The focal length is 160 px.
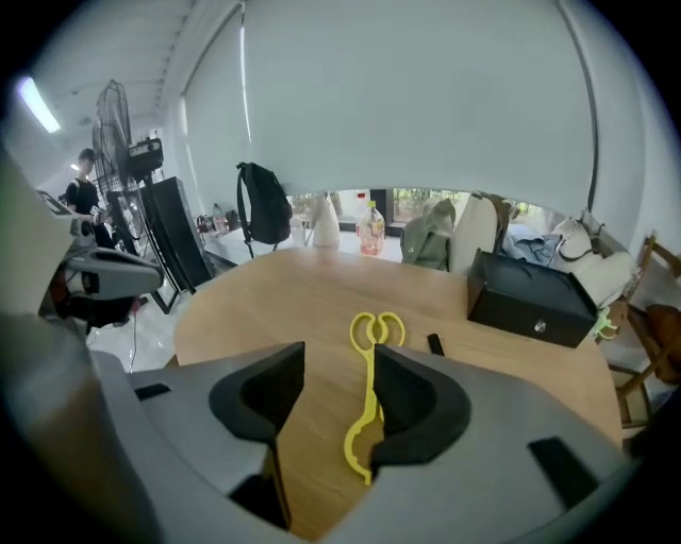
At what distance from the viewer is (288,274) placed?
44.0 centimetres

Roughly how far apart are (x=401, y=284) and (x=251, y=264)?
1.615ft

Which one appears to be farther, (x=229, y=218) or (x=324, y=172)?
(x=229, y=218)

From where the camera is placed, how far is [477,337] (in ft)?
0.647

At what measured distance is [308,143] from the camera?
688 mm

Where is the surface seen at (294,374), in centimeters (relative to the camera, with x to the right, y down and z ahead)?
(-2.5, 6.2, 8.1)

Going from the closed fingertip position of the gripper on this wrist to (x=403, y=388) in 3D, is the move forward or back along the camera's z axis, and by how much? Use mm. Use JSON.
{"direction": "back", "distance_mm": 42}

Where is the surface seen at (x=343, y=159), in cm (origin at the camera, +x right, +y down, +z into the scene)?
(2.5, -48.9, 65.0)

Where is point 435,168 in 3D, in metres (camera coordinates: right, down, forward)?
(0.366, -0.370, 0.489)

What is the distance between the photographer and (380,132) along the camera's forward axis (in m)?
0.518

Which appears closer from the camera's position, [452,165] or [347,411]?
[347,411]

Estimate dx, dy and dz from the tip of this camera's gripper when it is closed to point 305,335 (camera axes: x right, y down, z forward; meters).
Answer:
(-0.046, 0.061, 0.149)

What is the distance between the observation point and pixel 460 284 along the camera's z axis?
314mm

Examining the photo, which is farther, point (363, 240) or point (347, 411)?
point (363, 240)

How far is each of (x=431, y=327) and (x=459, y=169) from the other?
22.75 inches

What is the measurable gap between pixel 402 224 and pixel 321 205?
0.442m

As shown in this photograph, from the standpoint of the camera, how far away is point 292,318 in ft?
0.959

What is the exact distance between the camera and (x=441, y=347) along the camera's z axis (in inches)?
7.39

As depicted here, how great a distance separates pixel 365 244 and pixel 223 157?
1559 mm

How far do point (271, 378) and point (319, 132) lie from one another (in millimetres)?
901

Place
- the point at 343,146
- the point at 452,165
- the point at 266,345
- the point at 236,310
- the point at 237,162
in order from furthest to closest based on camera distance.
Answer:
the point at 237,162 > the point at 343,146 > the point at 452,165 > the point at 236,310 > the point at 266,345

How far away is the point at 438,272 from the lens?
36.4cm

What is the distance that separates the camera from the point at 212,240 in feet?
5.215

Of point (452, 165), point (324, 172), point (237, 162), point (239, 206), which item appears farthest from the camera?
point (237, 162)

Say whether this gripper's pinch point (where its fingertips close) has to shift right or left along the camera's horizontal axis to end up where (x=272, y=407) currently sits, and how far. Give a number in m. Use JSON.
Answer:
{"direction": "left", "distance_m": 0.024}

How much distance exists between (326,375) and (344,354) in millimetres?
41

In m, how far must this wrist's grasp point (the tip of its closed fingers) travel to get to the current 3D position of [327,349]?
0.142
